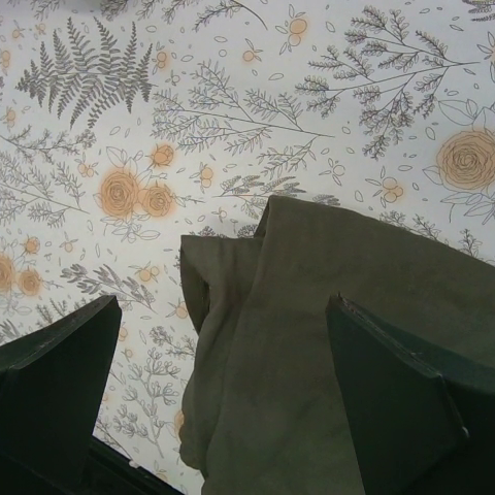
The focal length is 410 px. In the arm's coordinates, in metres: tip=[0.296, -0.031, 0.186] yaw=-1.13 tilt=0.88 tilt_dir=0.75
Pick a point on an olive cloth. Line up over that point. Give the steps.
Olive cloth: at (265, 430)
Where the gripper would land: (294, 272)
Error right in the picture ≈ -0.018 m
Error up in the picture ≈ -0.113 m
Picture right, in the arm's axes = (cos(yaw), sin(yaw)) = (cos(-1.13), sin(-1.13)) = (0.427, -0.904)
Picture up, in the arm's axes = (-sin(yaw), cos(yaw)) = (0.904, 0.427)
Move = error right × picture right + error up × picture up = -0.018 × (0.427, -0.904) + (-0.113) × (0.904, 0.427) = (-0.110, -0.032) m
Target = tip + move = (0.296, -0.031) + (-0.110, -0.032) = (0.186, -0.063) m
Length of the move = √((-0.110)² + (-0.032)²) = 0.115 m
Lined up to begin with (within 0.02 m)? 0.115 ≥ 0.02, so no
